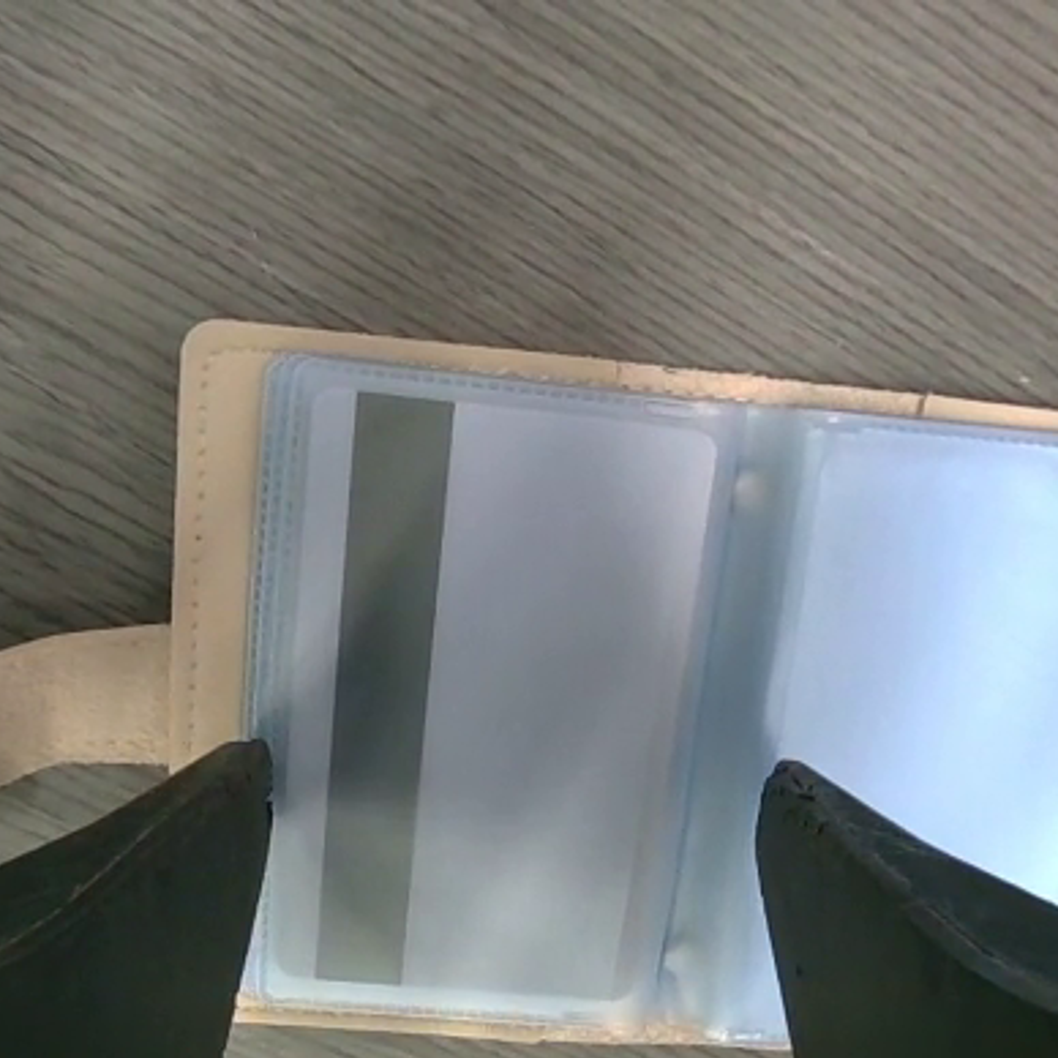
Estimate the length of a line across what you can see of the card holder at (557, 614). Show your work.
Real size: about 9.8 cm
Edge pixels: (694, 1038), (744, 404)
Size in the image = sqrt((744 - 694)^2 + (1038 - 404)^2) = 636 px
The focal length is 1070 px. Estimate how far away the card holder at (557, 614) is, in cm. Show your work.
Depth = focal length * real size / size in the image = 1070 * 9.8 / 636 = 16.5 cm
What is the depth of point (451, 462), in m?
0.145
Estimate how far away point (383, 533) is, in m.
0.146
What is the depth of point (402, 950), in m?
0.161
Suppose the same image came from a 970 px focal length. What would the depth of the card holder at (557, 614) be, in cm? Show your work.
Depth = focal length * real size / size in the image = 970 * 9.8 / 636 = 14.9 cm
